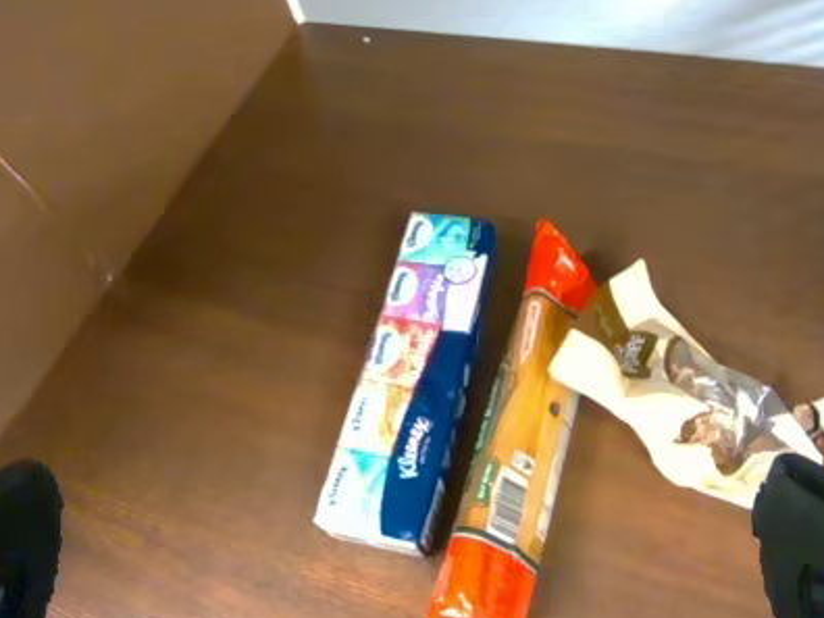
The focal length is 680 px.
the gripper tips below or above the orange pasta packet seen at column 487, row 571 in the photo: above
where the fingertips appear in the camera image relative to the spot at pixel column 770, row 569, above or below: above
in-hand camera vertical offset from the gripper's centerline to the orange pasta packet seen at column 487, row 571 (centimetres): down: 27.7
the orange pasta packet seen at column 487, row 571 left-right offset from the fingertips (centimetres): right: 3.4
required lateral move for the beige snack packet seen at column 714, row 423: right
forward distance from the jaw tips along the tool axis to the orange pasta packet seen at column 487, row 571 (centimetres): 21.1
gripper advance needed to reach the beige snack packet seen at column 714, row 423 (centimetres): 29.1
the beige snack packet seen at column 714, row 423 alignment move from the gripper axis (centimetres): right: 19.2, down: 23.1
